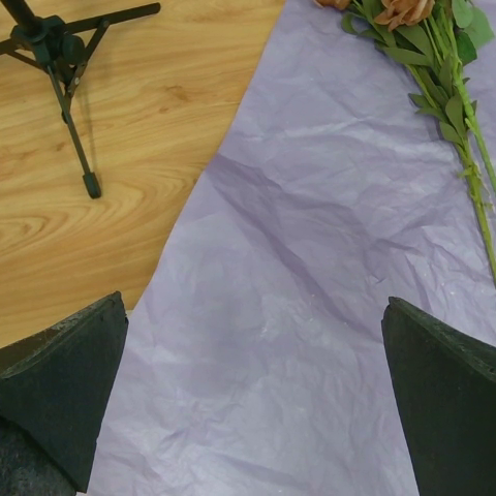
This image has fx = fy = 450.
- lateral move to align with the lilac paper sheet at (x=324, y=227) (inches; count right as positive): 2.1
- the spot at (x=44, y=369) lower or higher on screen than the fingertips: lower
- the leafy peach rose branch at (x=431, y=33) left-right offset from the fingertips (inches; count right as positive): 5.6
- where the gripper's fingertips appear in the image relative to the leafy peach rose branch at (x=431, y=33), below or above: below
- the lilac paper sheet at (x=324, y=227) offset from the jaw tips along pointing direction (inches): 6.2
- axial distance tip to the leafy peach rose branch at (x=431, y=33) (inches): 11.3
